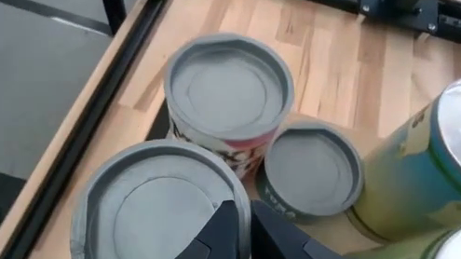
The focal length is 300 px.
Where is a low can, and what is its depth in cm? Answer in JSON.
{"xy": [227, 76], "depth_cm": 15.2}
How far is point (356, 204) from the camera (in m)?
0.200
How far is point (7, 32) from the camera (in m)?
1.383
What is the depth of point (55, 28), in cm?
140.9
